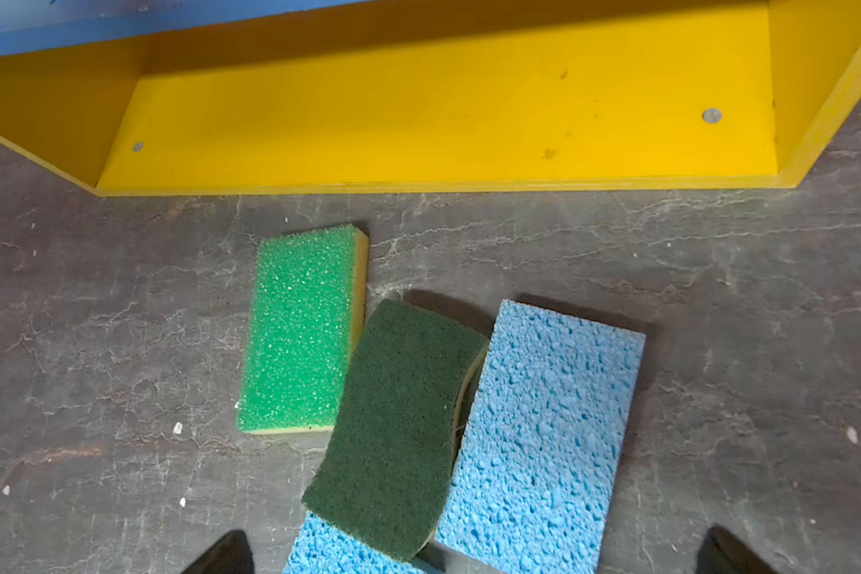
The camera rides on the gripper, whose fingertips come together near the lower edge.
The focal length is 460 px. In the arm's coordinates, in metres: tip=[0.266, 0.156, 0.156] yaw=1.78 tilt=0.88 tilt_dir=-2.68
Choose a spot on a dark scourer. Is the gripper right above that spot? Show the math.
Dark scourer: pixel (395, 427)
Spot straight below the gripper: (544, 522)
Offset right in the picture ≈ -0.071 m
Offset up in the picture ≈ 0.042 m
Picture right, in the arm's axes = (cos(yaw), sin(yaw)) = (cos(1.78), sin(1.78)) = (-0.208, 0.978)
Picture up, in the arm's axes = (-sin(yaw), cos(yaw)) = (-0.978, -0.208)
Move = offset right × picture right + offset up × picture up = -0.071 × (-0.208, 0.978) + 0.042 × (-0.978, -0.208) = (-0.026, -0.078) m
Goal = tip + move = (0.266, 0.156) + (-0.026, -0.078) = (0.240, 0.078) m
Distance to move = √((-0.026)² + (-0.078)²) = 0.082 m
Lined up (within 0.02 m)? 0.082 ≥ 0.02, so no
